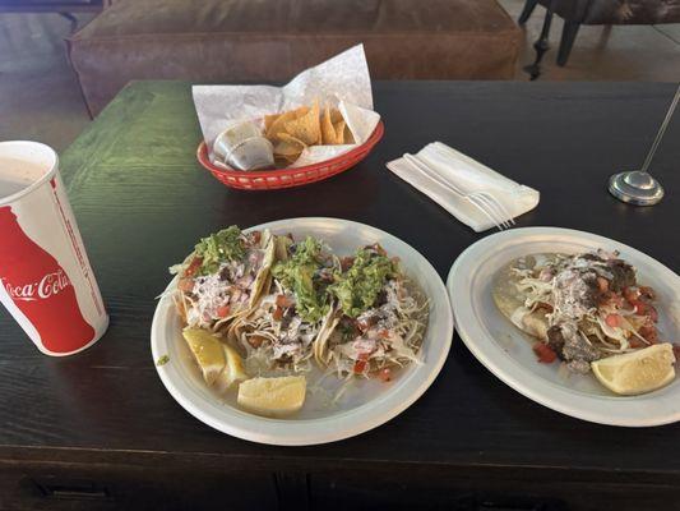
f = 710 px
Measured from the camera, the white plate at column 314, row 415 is 62 centimeters away.
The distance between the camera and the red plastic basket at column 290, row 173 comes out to 84 centimeters.
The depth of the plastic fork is 84 centimeters.
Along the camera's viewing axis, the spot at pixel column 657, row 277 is 71 centimeters out.
